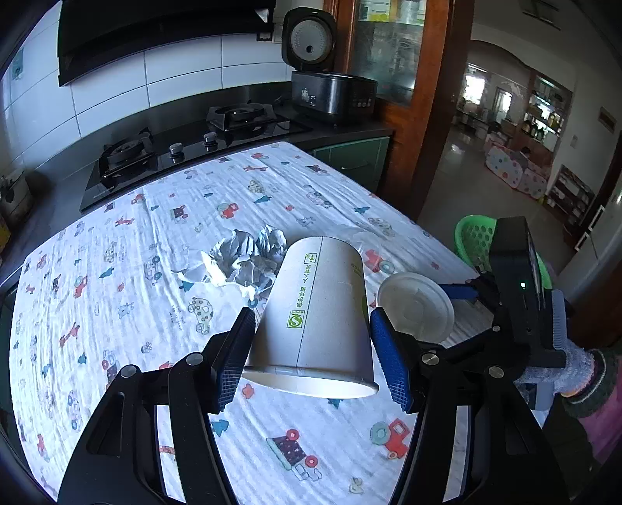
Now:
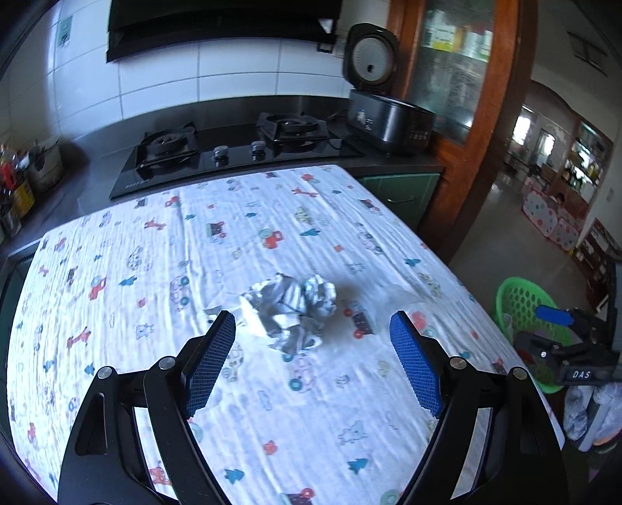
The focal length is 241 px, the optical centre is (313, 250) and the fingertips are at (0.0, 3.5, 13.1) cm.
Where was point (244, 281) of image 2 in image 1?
[207, 248]
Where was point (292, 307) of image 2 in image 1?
[248, 256]
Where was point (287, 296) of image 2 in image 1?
[243, 248]
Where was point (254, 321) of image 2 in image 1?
[216, 273]
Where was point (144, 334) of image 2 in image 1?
[126, 313]
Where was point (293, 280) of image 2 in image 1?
[247, 234]
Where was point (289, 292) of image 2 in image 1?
[244, 244]
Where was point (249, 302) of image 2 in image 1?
[209, 257]
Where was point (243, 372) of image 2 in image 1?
[214, 324]
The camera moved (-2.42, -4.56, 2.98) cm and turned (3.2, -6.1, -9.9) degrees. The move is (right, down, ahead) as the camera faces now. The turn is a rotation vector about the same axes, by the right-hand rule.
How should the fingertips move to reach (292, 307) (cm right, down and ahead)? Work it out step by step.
Match in image 1: (248, 256)
Lens distortion: small
Corrected for the turn = (248, 256) rotated by (-3.2, 6.1, 9.9) degrees = (273, 260)
Shift in y = 260 − 307 = -47 px
Pixels from centre = 260 − 250 = 10 px
Depth = (focal length × move down − pixels from centre × move ahead) / shift = (241 × (-4.56) − 10 × 2.98) / (-47) = (-1098.96 − 29.8) / (-47) = -1128.76 / (-47) = 24.0 cm
Right of the camera = (x − centre x) × depth / focal length = (292 − 313) × 24.0 / 241 = -2.1 cm
Down from the camera = (y − centre y) × depth / focal length = (307 − 250) × 24.0 / 241 = 5.7 cm
Offset = (right, down, depth) − fingertips = (-2.1, 5.7, 24.0) − (0.0, 3.5, 13.1) = (-2.1, 2.2, 10.9) cm
Would the fingertips close on that exact spot? no
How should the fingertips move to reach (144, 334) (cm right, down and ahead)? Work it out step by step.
Match in image 1: (126, 313)
Lens distortion: too large to triangulate
Depth by eye ≈ 21.3 cm
Right of the camera ≈ -19.4 cm
Down from the camera ≈ 9.6 cm
Offset = (right, down, depth) − fingertips = (-19.4, 9.6, 21.3) − (0.0, 3.5, 13.1) = (-19.4, 6.1, 8.2) cm
Would the fingertips close on that exact spot? no
